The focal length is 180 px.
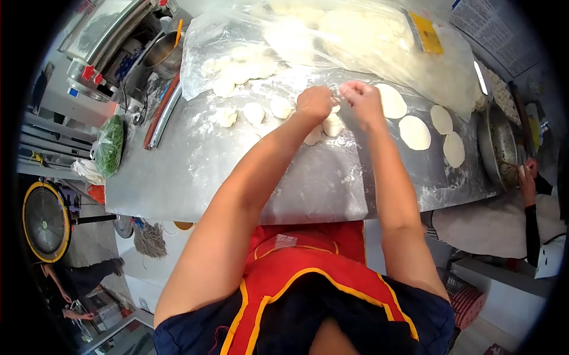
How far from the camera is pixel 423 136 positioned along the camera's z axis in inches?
17.61

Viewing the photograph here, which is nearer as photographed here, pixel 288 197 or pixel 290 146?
pixel 290 146

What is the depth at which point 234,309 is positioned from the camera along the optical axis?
0.149m

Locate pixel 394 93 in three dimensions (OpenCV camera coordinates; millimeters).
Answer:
(305, -269, 455)

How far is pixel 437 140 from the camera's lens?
448mm

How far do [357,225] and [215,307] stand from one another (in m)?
0.479

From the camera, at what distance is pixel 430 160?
44.2 cm

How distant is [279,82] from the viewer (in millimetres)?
445

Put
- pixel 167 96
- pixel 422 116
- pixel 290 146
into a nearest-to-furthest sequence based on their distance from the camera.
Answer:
pixel 290 146, pixel 167 96, pixel 422 116

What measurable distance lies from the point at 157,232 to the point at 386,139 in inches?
64.64

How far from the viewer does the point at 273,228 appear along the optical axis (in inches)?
20.44

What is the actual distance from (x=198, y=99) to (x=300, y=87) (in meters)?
0.292

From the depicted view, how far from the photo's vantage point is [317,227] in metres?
0.536

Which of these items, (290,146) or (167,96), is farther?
(167,96)

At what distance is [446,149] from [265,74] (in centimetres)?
61.3

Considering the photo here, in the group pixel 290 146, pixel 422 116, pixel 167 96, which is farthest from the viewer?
pixel 422 116

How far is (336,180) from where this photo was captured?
430 mm

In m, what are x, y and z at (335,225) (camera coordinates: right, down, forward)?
(0.119, 0.136, 0.530)

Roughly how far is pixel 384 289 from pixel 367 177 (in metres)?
0.292

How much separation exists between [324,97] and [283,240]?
320 millimetres

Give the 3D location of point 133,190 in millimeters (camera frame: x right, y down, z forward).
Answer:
(-524, 34, 409)

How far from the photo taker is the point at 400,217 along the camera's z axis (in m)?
0.290
